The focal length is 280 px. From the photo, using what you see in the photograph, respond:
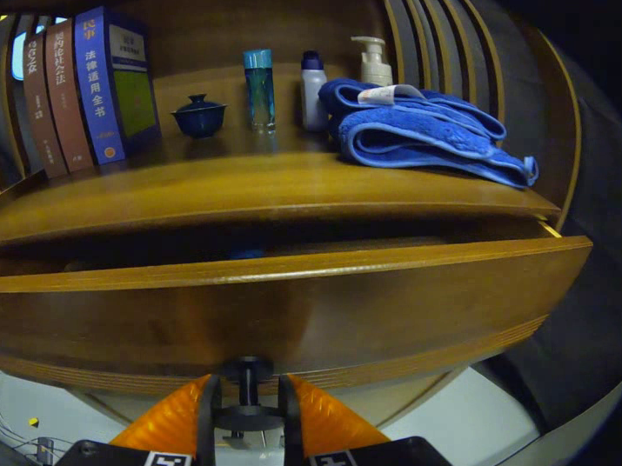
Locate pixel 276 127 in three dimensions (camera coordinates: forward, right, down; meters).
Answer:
(0.382, -0.042, -0.175)

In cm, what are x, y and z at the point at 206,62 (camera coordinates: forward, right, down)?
(34.8, -13.9, -31.6)

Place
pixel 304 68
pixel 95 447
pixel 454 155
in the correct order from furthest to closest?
pixel 304 68
pixel 454 155
pixel 95 447

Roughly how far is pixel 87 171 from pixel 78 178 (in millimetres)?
27

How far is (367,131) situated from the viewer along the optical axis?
0.624ft

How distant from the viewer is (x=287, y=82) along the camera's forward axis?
387 mm

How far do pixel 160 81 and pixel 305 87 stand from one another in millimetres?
240

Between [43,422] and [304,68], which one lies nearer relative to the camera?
[304,68]

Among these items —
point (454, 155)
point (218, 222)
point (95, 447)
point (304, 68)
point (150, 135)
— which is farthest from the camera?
point (150, 135)

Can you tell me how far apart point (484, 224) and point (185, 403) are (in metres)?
0.202

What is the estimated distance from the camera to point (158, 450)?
0.176 feet

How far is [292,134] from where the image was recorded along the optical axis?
1.068ft

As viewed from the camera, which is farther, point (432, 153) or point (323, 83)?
point (323, 83)

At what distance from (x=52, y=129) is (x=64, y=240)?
0.797ft

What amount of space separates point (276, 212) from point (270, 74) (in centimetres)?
28.1

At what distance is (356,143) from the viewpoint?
193 mm

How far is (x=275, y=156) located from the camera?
22.4cm

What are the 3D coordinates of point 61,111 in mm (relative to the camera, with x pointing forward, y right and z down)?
(205, -271, -182)

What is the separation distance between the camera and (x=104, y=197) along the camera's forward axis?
0.504 ft

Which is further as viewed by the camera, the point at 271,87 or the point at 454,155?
the point at 271,87

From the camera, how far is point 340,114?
214mm

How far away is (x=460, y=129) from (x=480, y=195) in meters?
0.062

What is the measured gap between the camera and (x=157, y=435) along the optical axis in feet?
0.205
